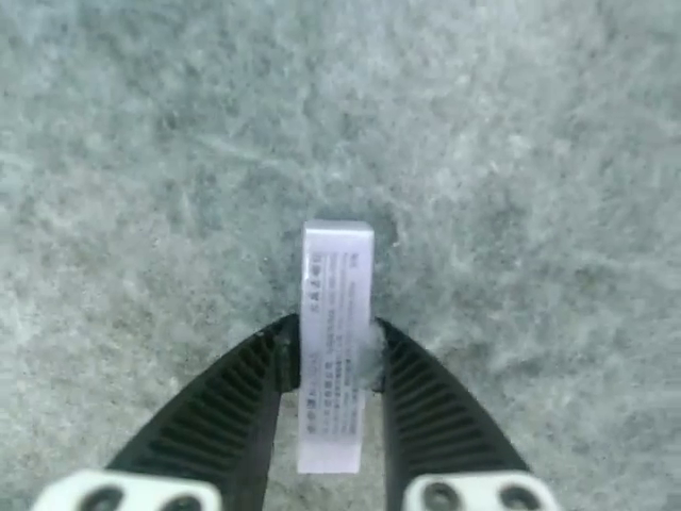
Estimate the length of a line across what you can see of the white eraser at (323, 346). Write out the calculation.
Physical span: about 1.5 cm
Edge pixels: (300, 346), (364, 348)
Span in pixels = sqrt((364 - 300)^2 + (348 - 346)^2) = 64 px
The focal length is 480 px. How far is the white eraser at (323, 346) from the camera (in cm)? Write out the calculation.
Depth = focal length * physical span / span in pixels = 480 * 1.5 / 64 = 11.2 cm
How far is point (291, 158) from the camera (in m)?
0.113
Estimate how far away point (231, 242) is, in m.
0.119
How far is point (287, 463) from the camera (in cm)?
14.1
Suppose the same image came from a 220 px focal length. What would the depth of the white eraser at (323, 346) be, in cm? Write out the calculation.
Depth = focal length * physical span / span in pixels = 220 * 1.5 / 64 = 5.2 cm
